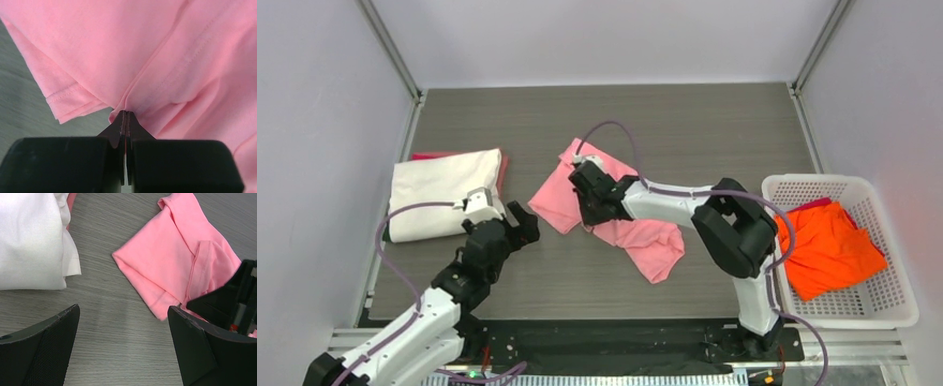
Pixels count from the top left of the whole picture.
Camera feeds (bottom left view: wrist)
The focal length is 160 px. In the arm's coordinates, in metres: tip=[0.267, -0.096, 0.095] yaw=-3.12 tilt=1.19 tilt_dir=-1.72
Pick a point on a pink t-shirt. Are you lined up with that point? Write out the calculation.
Pink t-shirt: pixel (176, 261)
Going straight down, the gripper lands at: (102, 318)
Offset right in the image: about 0.131 m
Offset up in the image: about 0.106 m
Image right, in the arm's axes = (cos(yaw), sin(yaw)) = (cos(-3.12), sin(-3.12)) = (-1.000, -0.022)
Image up, in the arm's axes = (-sin(yaw), cos(yaw)) = (0.022, -1.000)
Move = offset right * image right + offset up * image up = 0.131 * (-1.000, -0.022) + 0.106 * (0.022, -1.000) = (-0.129, -0.109) m
Goal = tip + move = (0.267, -0.096) + (-0.129, -0.109) = (0.138, -0.205) m
Length of the move = sqrt((-0.129)^2 + (-0.109)^2) = 0.169 m
Lined up (within 0.02 m)? 0.169 >= 0.02, so no
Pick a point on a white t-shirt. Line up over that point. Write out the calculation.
White t-shirt: pixel (28, 237)
Going straight down, the gripper lands at: (102, 318)
Offset right in the image: about -0.086 m
Offset up in the image: about 0.052 m
Image right, in the arm's axes = (cos(yaw), sin(yaw)) = (cos(-3.12), sin(-3.12)) = (-1.000, -0.022)
Image up, in the arm's axes = (-sin(yaw), cos(yaw)) = (0.022, -1.000)
Move = offset right * image right + offset up * image up = -0.086 * (-1.000, -0.022) + 0.052 * (0.022, -1.000) = (0.087, -0.050) m
Goal = tip + move = (0.267, -0.096) + (0.087, -0.050) = (0.354, -0.146) m
Length of the move = sqrt(0.087^2 + (-0.050)^2) = 0.100 m
Lined up before the move (within 0.02 m)? 0.100 >= 0.02, so no
